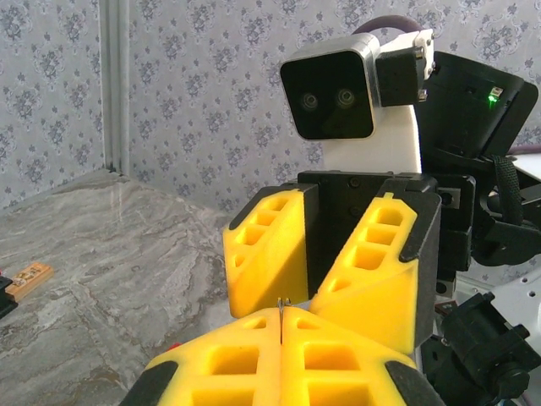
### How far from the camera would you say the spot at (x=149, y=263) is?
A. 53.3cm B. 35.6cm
A

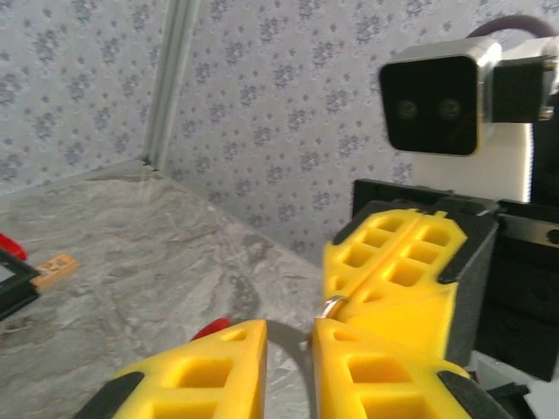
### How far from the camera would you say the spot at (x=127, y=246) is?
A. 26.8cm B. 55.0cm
B

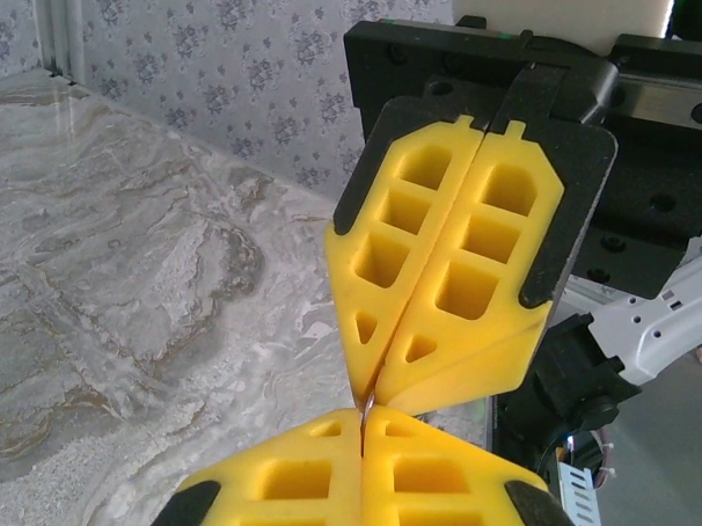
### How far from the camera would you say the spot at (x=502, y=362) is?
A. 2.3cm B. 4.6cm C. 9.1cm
C

